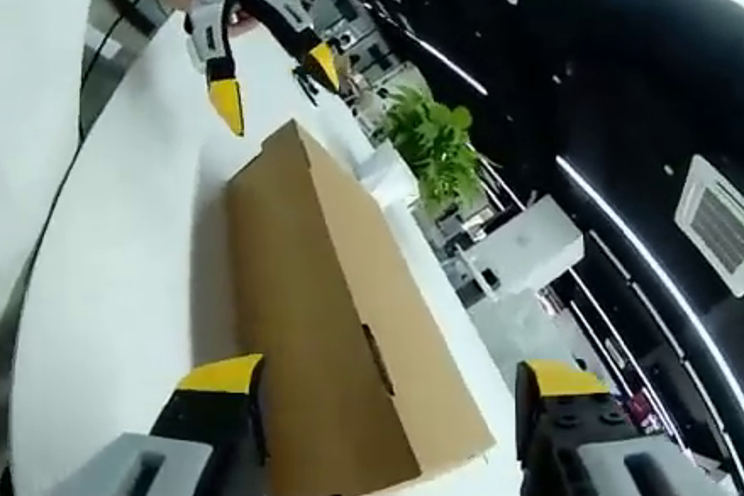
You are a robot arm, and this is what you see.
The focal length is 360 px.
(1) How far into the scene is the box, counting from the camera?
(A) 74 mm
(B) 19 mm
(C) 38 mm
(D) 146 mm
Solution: (D)
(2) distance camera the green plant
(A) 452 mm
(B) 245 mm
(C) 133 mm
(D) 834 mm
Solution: (D)
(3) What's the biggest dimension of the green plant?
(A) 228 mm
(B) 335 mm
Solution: (B)
